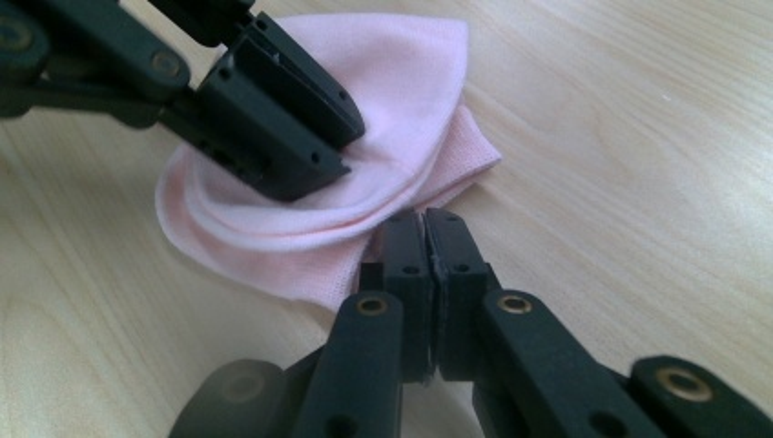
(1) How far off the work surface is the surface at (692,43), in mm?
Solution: 0 mm
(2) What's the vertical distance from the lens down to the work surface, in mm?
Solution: 105 mm
